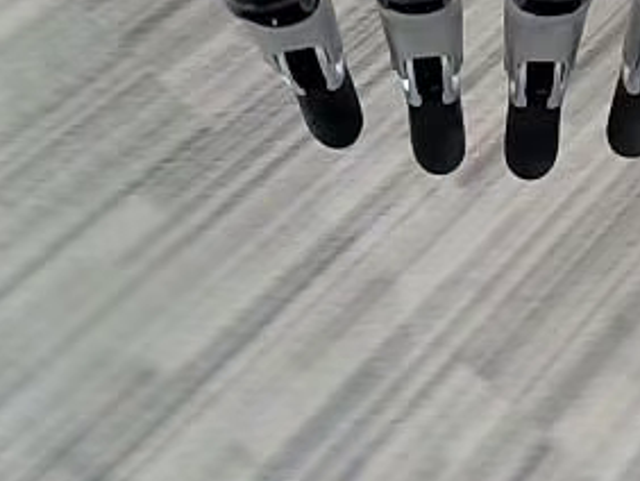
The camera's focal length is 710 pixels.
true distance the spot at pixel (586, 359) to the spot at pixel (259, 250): 292 mm
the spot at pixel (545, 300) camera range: 590 mm
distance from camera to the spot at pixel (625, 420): 558 mm
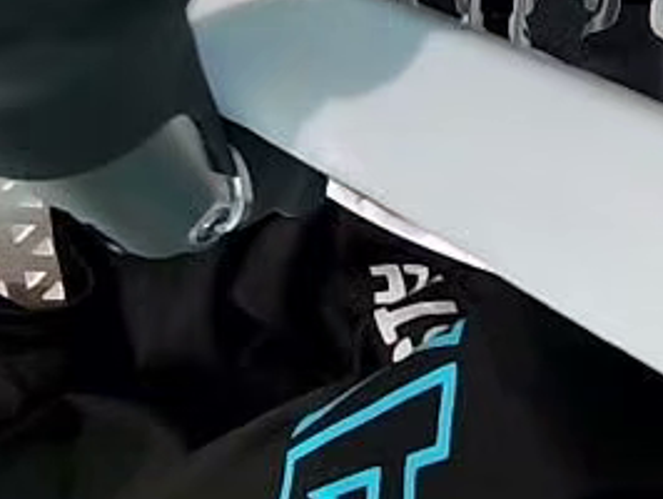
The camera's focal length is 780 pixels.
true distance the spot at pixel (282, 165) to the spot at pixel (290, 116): 11 mm
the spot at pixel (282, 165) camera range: 106 mm
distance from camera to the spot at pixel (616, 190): 81 mm
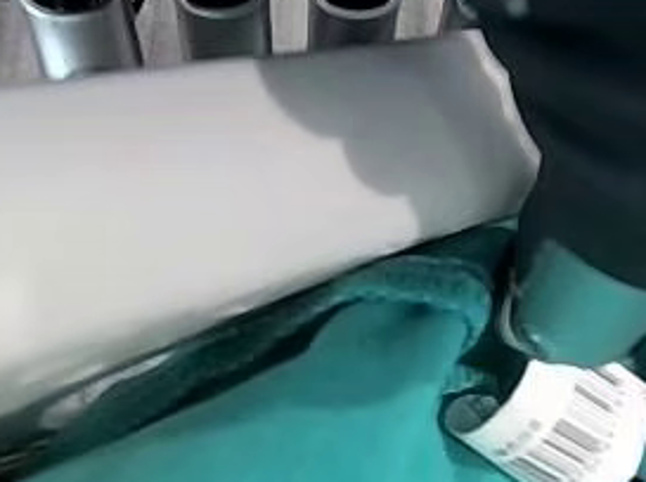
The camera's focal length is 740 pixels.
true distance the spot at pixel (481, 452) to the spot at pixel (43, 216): 70 mm
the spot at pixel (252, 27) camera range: 132 mm
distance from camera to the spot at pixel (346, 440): 92 mm
